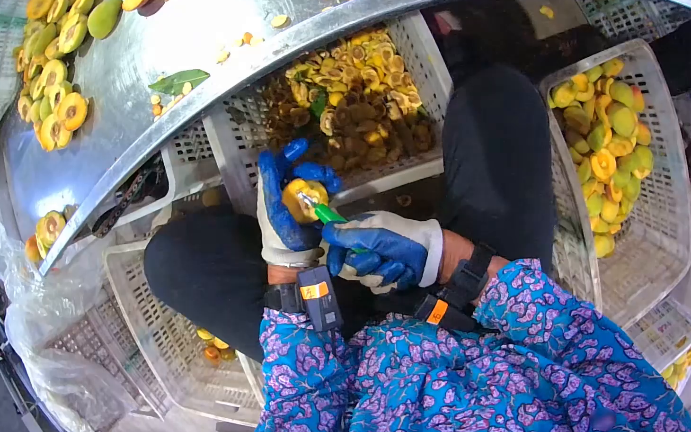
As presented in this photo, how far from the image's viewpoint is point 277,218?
312 millimetres

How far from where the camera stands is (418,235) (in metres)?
0.276

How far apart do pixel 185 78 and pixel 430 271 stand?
0.336m

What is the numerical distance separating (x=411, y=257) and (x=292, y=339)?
15.5 cm

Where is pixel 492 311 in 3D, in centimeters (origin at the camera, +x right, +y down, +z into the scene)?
(15.3, 9.6, 26.3)

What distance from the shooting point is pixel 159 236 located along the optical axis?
0.297 metres

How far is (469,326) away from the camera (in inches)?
11.44

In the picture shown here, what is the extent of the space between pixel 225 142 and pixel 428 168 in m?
0.310

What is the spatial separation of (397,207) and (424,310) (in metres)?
0.400

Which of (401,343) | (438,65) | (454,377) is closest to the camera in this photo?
(454,377)

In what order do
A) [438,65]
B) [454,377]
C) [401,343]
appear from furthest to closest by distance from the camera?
[438,65] → [401,343] → [454,377]

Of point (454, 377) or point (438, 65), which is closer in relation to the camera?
point (454, 377)

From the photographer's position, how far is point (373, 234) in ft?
0.925

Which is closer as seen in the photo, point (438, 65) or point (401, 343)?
point (401, 343)

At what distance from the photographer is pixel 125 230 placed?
0.780 m

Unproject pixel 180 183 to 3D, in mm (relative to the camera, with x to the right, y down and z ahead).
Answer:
(-298, -64, 465)

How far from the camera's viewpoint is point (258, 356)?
31.7 cm

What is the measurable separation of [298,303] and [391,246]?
0.122m

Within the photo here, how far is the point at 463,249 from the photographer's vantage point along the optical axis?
27.8 cm

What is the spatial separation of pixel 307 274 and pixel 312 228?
72mm

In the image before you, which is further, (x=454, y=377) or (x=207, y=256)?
(x=207, y=256)

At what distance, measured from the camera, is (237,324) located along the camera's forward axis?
1.016ft

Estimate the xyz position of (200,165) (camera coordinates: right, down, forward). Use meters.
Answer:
(-0.300, -0.109, 0.546)
